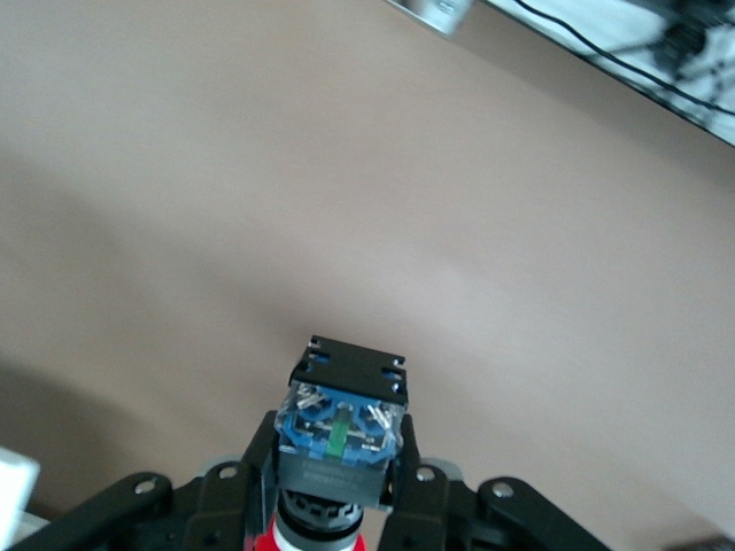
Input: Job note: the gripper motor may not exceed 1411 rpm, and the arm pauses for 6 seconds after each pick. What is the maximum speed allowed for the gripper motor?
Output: 1411 rpm
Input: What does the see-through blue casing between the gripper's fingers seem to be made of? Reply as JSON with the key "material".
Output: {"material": "plastic"}
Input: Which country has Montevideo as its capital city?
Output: Uruguay
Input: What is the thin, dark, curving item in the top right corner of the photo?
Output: It appears to be a black cable.
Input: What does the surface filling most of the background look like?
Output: It is a plain, smooth beige surface with soft shadows on it.
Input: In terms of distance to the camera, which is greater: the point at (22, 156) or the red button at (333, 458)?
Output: the point at (22, 156)
